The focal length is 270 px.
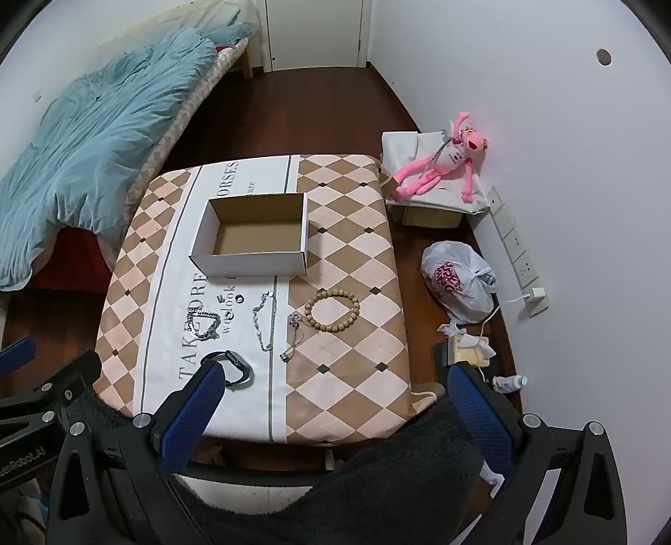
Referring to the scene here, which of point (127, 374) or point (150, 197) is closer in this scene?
point (127, 374)

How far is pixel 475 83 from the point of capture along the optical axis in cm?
70.1

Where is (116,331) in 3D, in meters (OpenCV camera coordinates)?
(-0.407, 0.102, 0.365)

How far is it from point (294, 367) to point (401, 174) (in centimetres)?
77.5

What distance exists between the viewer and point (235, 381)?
346 mm

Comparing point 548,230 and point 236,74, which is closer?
point 548,230

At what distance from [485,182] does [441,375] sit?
677 mm

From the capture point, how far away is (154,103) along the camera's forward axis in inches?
23.53

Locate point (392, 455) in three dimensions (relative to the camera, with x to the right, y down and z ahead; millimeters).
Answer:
(77, 244, 293)

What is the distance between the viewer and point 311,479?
31.2 cm

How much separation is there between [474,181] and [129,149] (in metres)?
1.09

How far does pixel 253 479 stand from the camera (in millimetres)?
301

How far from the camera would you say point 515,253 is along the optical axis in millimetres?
697

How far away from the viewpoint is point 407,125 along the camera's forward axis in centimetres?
142.6

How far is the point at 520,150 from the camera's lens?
595 mm

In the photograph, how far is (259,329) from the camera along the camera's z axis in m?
0.39

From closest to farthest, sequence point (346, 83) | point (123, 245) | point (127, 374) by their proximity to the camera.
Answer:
1. point (127, 374)
2. point (123, 245)
3. point (346, 83)

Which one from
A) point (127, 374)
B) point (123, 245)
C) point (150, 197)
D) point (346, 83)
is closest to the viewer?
point (127, 374)

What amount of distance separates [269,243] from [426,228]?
2.468 feet

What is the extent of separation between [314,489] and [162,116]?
39.90 inches

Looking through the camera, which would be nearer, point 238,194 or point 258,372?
point 258,372

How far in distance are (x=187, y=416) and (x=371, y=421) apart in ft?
1.04

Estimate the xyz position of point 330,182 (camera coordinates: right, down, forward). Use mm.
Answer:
(-9, -186, 536)
